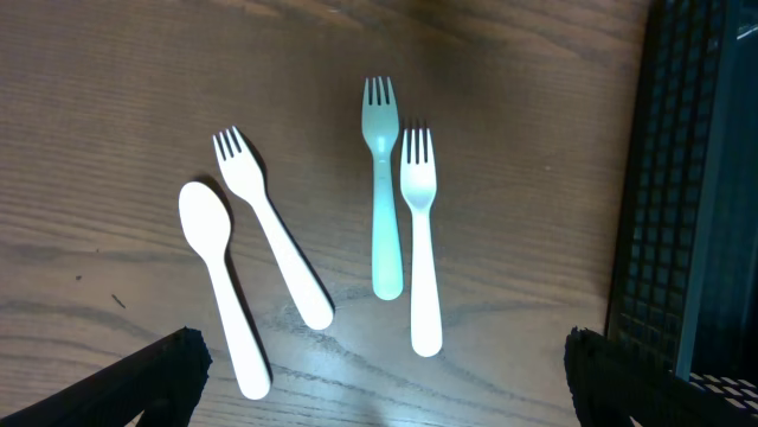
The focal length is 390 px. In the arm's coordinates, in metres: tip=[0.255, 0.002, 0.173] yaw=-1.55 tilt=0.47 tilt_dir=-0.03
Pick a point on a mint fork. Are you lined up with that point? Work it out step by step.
Mint fork: at (380, 106)
Spot straight below the gripper: (374, 265)
Gap right in the image ≈ 0.004 m
Gap up in the image ≈ 0.113 m
Image right, in the arm's axes = (cos(yaw), sin(yaw)) = (cos(-1.55), sin(-1.55)) = (0.021, -1.000)
Image up, in the arm's axes = (-sin(yaw), cos(yaw)) = (1.000, 0.021)
Move = gap right × image right + gap up × image up = 0.004 × (0.021, -1.000) + 0.113 × (1.000, 0.021) = (0.113, -0.002) m
New position = tip + move = (0.255, 0.002) + (0.113, -0.002) = (0.368, 0.000) m
Distance to move = √(0.113² + (-0.002)²) = 0.113 m
Lined up (within 0.02 m)? 0.113 ≥ 0.02, so no
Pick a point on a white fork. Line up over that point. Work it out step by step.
White fork: at (417, 164)
Spot straight below the gripper: (374, 265)
Gap right in the image ≈ 0.031 m
Gap up in the image ≈ 0.073 m
Image right, in the arm's axes = (cos(yaw), sin(yaw)) = (cos(-1.55), sin(-1.55)) = (0.021, -1.000)
Image up, in the arm's axes = (-sin(yaw), cos(yaw)) = (1.000, 0.021)
Move = gap right × image right + gap up × image up = 0.031 × (0.021, -1.000) + 0.073 × (1.000, 0.021) = (0.074, -0.029) m
New position = tip + move = (0.255, 0.002) + (0.074, -0.029) = (0.329, -0.027) m
Distance to move = √(0.074² + (-0.029)²) = 0.079 m
Lined up to begin with (within 0.02 m)? 0.079 ≥ 0.02, so no
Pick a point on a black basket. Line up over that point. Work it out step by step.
Black basket: at (682, 318)
Spot straight below the gripper: (374, 265)
Gap right in the image ≈ 0.167 m
Gap up in the image ≈ -0.019 m
Image right, in the arm's axes = (cos(yaw), sin(yaw)) = (cos(-1.55), sin(-1.55)) = (0.021, -1.000)
Image up, in the arm's axes = (-sin(yaw), cos(yaw)) = (1.000, 0.021)
Move = gap right × image right + gap up × image up = 0.167 × (0.021, -1.000) + (-0.019) × (1.000, 0.021) = (-0.015, -0.167) m
New position = tip + move = (0.255, 0.002) + (-0.015, -0.167) = (0.240, -0.165) m
Distance to move = √((-0.015)² + (-0.167)²) = 0.168 m
Lined up to begin with (within 0.02 m)? 0.168 ≥ 0.02, so no
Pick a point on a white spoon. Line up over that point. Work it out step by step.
White spoon: at (206, 224)
Spot straight below the gripper: (374, 265)
Gap right in the image ≈ -0.119 m
Gap up in the image ≈ 0.028 m
Image right, in the arm's axes = (cos(yaw), sin(yaw)) = (cos(-1.55), sin(-1.55)) = (0.021, -1.000)
Image up, in the arm's axes = (-sin(yaw), cos(yaw)) = (1.000, 0.021)
Move = gap right × image right + gap up × image up = -0.119 × (0.021, -1.000) + 0.028 × (1.000, 0.021) = (0.026, 0.120) m
New position = tip + move = (0.255, 0.002) + (0.026, 0.120) = (0.281, 0.122) m
Distance to move = √(0.026² + 0.120²) = 0.123 m
Lined up to begin with (within 0.02 m)? 0.123 ≥ 0.02, so no
